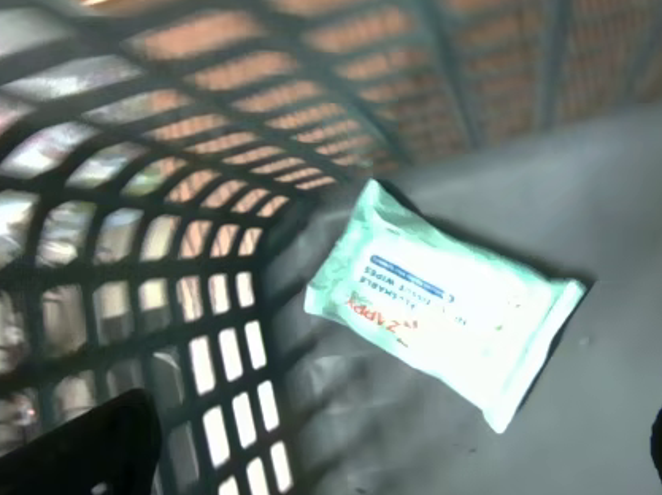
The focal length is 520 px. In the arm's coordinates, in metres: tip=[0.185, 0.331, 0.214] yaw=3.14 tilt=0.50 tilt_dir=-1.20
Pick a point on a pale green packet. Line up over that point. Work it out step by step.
Pale green packet: at (456, 308)
Where the gripper would land: (465, 305)
Error right in the picture ≈ -0.005 m
Error up in the picture ≈ -0.002 m
Picture right, in the arm's axes = (cos(yaw), sin(yaw)) = (cos(3.14), sin(3.14)) = (-1.000, 0.002)
Picture up, in the arm's axes = (-sin(yaw), cos(yaw)) = (-0.002, -1.000)
Move = error right × picture right + error up × picture up = -0.005 × (-1.000, 0.002) + (-0.002) × (-0.002, -1.000) = (0.005, 0.002) m
New position = tip + move = (0.185, 0.331) + (0.005, 0.002) = (0.190, 0.333) m
Distance to move = √(0.005² + 0.002²) = 0.005 m
Lined up before the move (within 0.02 m)? 0.005 < 0.02, so yes
